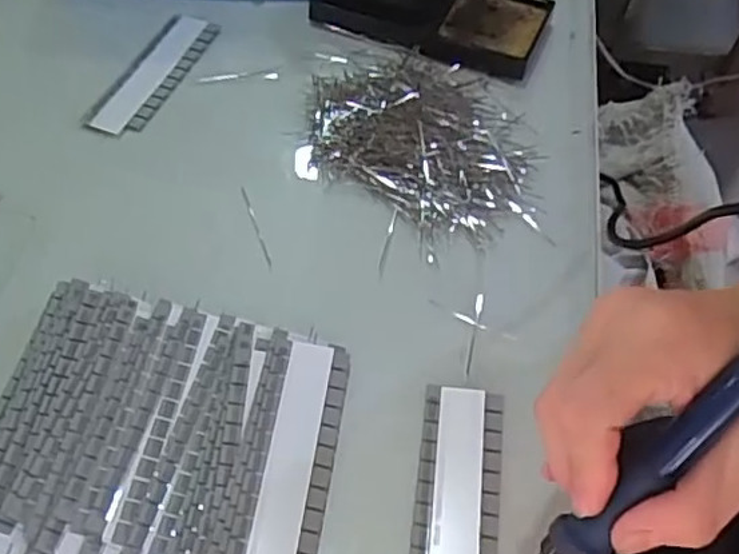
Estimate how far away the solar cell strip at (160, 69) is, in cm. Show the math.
Endpoints: (204, 20), (104, 134)
Actual span ≈ 10.4 cm
Span in the image = √((204 − 104)² + (134 − 20)²) = 152 px
Focal length ≈ 760 px
Depth = focal length × actual span / span in the image = 760 × 10.4 / 152 = 52.0 cm
